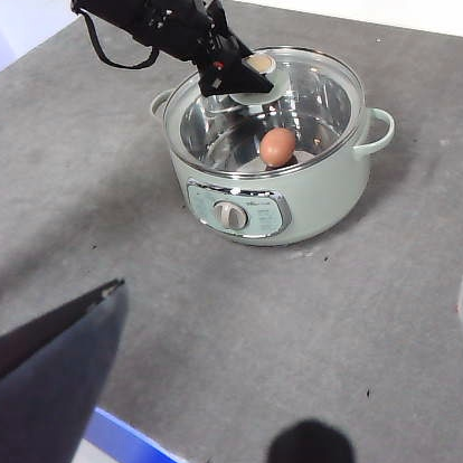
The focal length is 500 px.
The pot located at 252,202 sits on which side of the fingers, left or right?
Left.
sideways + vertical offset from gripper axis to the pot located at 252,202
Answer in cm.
Left 5.4 cm; down 12.8 cm.
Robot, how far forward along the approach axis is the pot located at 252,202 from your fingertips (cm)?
37.8 cm.
